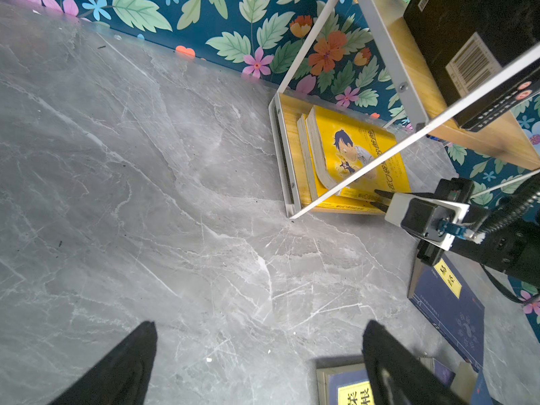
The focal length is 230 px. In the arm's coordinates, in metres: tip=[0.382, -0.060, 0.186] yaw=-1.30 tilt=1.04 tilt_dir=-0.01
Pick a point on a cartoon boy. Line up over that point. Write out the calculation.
Cartoon boy: pixel (352, 152)
Where the gripper would land: (185, 339)
Gap right in the image ≈ 0.208 m
Gap up in the image ≈ 0.242 m
Image right, in the arm's axes = (cos(yaw), sin(yaw)) = (cos(-1.30), sin(-1.30)) = (0.267, -0.964)
Image up, in the arm's axes = (-sin(yaw), cos(yaw)) = (0.964, 0.267)
Move = gap right × image right + gap up × image up = 0.208 × (0.267, -0.964) + 0.242 × (0.964, 0.267) = (0.289, -0.136) m
Goal = tip + move = (0.382, -0.060) + (0.289, -0.136) = (0.671, -0.196) m
Distance to move = √(0.289² + (-0.136)²) = 0.319 m
Lined up before the move (within 0.02 m)? 0.319 ≥ 0.02, so no
